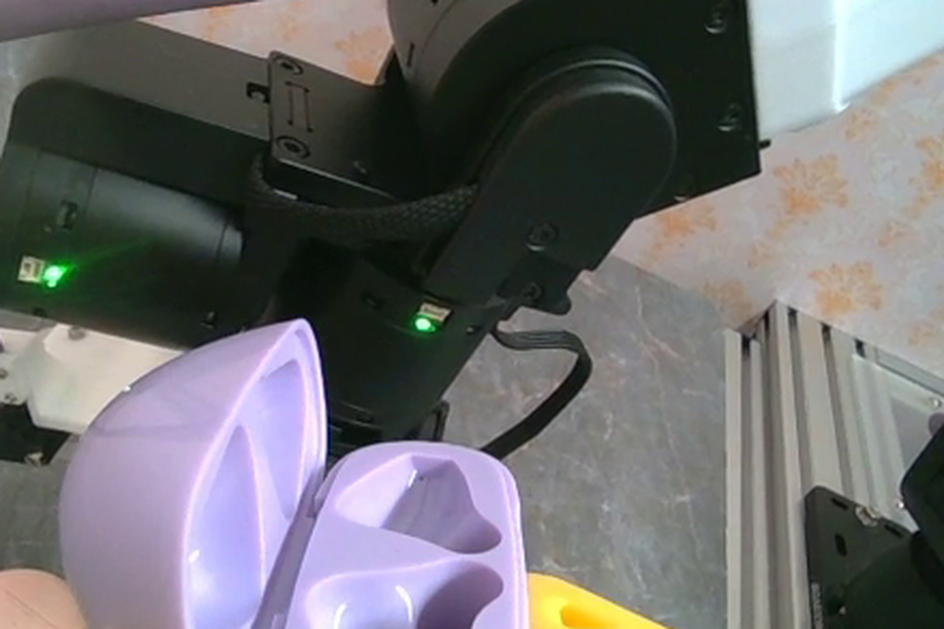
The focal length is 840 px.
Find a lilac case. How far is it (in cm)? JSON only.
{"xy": [364, 591], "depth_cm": 7.0}
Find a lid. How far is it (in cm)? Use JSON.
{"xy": [193, 473], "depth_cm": 5.9}
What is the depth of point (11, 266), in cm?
17.6
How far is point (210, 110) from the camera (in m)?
0.17
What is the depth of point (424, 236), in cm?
16.9
